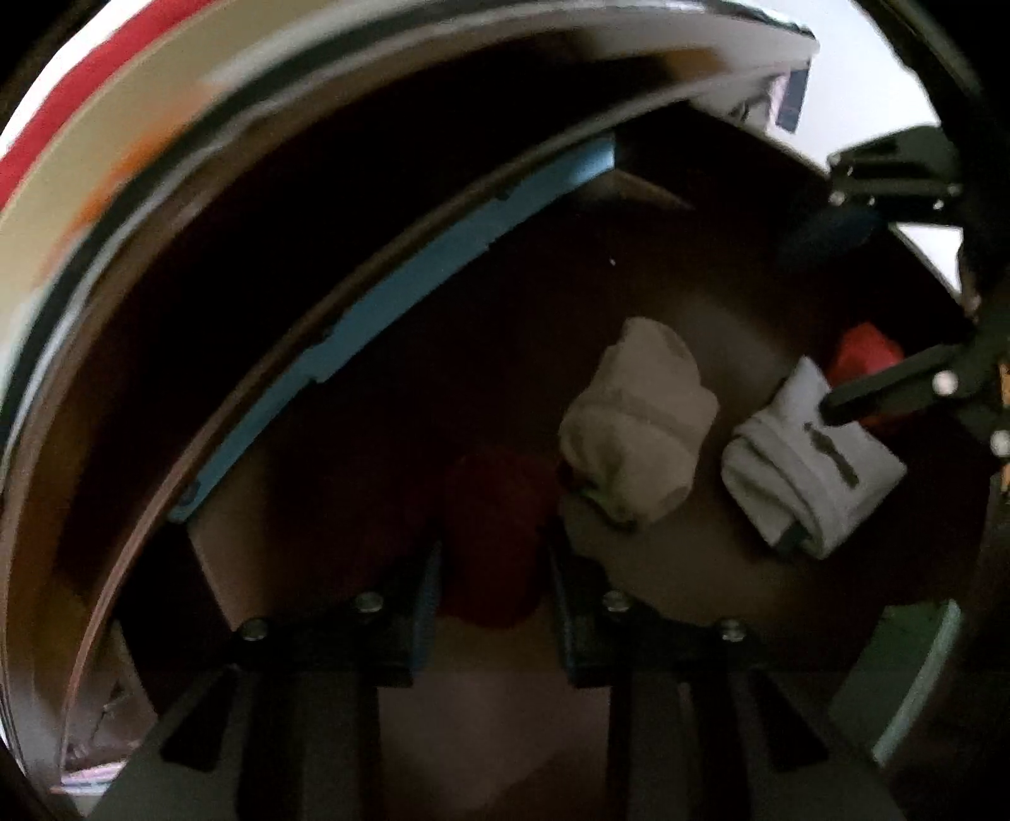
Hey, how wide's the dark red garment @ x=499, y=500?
Around 3.0 centimetres across.
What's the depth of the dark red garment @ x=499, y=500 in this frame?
That's 10.8 centimetres.
